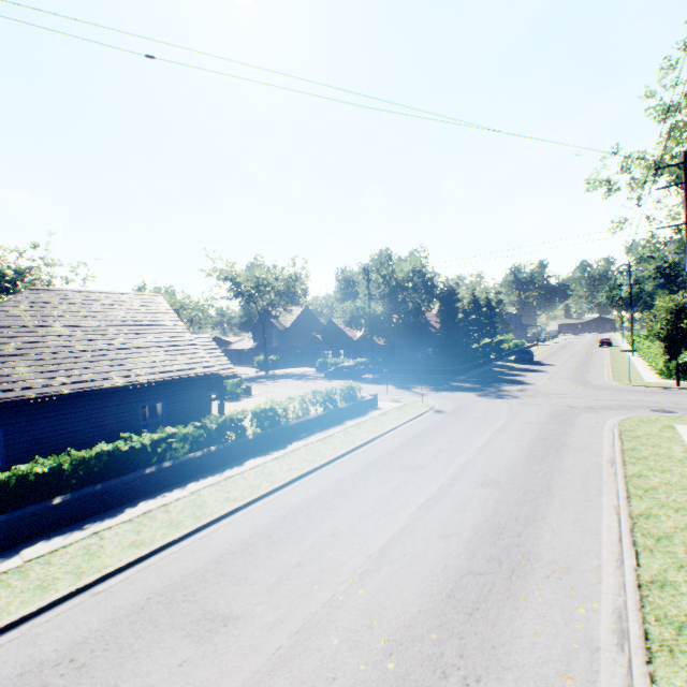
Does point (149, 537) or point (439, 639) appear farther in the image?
point (149, 537)

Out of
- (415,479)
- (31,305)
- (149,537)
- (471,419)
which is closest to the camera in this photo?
(149,537)

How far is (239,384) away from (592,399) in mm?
25661

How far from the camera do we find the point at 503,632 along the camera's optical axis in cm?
545

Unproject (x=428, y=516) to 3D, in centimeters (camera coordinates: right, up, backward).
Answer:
(223, -452, -896)

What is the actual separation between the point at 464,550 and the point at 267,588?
4.22 meters

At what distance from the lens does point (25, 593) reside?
6867mm

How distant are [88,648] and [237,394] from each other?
80.4ft

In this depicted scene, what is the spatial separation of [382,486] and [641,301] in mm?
97456

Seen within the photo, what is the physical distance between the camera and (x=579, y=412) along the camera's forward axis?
18234mm

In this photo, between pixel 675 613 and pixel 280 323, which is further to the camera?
pixel 280 323

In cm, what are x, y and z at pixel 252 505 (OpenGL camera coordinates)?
(-270, -481, -1023)

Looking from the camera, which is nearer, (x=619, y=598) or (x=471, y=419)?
(x=619, y=598)

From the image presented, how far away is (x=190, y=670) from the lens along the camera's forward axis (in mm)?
5129

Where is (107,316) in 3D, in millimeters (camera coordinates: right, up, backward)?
(-11061, 1285, -16125)

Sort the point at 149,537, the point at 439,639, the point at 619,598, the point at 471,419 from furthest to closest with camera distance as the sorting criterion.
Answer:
the point at 471,419, the point at 149,537, the point at 619,598, the point at 439,639

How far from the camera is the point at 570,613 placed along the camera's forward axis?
575 centimetres

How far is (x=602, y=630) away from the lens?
539 cm

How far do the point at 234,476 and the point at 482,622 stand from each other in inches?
355

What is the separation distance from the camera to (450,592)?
636 cm

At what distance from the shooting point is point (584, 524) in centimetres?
824

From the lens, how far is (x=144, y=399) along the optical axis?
1412 cm

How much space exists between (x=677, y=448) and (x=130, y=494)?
18830mm
